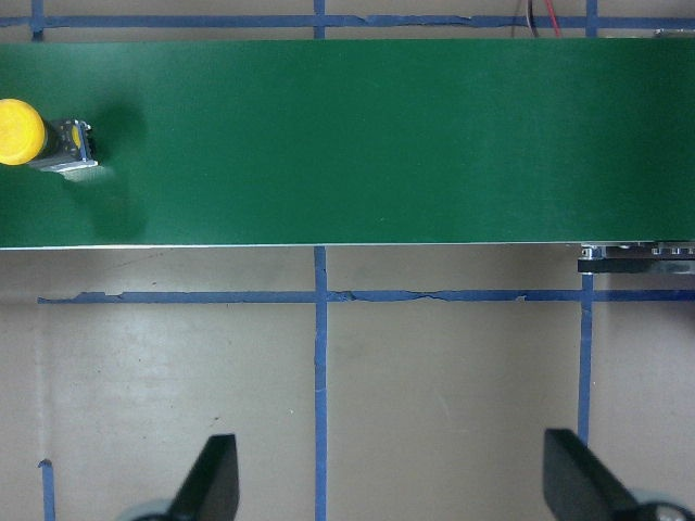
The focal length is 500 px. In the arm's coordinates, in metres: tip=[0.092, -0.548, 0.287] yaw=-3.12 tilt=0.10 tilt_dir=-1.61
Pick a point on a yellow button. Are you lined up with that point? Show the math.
Yellow button: pixel (23, 130)
Where the gripper would land: (363, 327)
Offset right in the image: about -0.211 m
Offset up in the image: about 0.144 m
Image right, in the arm's axes = (cos(yaw), sin(yaw)) = (cos(-3.12), sin(-3.12)) = (-1.000, -0.022)
Image up, in the arm's axes = (-sin(yaw), cos(yaw)) = (0.022, -1.000)
Move = offset right * image right + offset up * image up = -0.211 * (-1.000, -0.022) + 0.144 * (0.022, -1.000) = (0.214, -0.139) m
New position = tip + move = (0.092, -0.548) + (0.214, -0.139) = (0.306, -0.687) m
Length of the move = sqrt(0.214^2 + (-0.139)^2) = 0.255 m
Lined up (within 0.02 m)? 0.255 >= 0.02, so no
